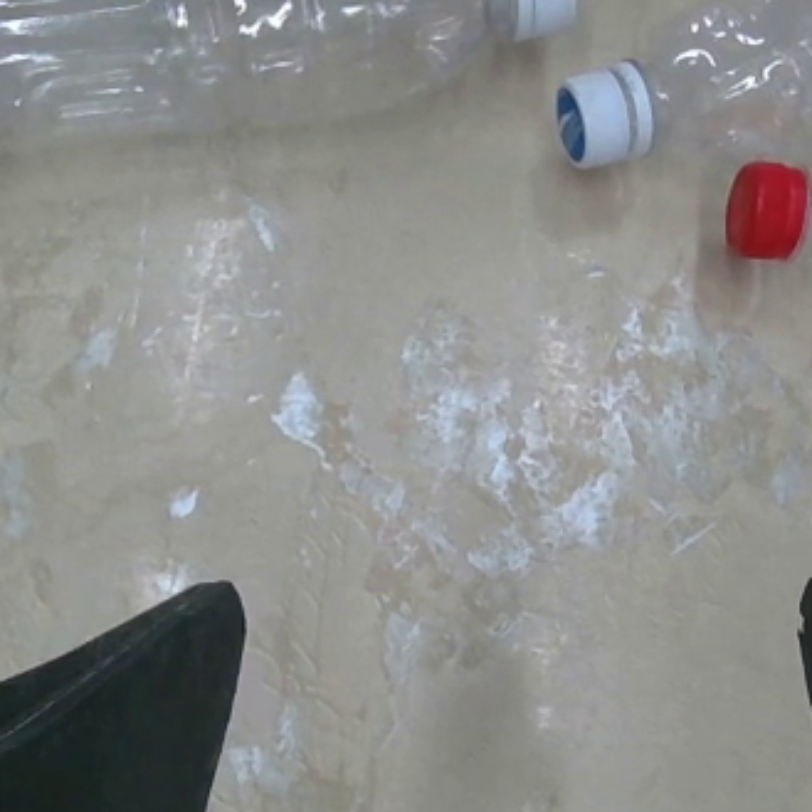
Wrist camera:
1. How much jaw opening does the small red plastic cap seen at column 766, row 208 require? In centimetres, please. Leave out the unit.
2.7
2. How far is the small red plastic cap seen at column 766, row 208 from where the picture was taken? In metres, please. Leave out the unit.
0.316
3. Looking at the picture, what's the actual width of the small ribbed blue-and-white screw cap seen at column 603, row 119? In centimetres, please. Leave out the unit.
3.1
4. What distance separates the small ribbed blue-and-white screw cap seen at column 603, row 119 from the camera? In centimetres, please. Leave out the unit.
31.5
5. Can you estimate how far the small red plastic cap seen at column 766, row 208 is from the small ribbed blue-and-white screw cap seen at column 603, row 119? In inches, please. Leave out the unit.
2.4
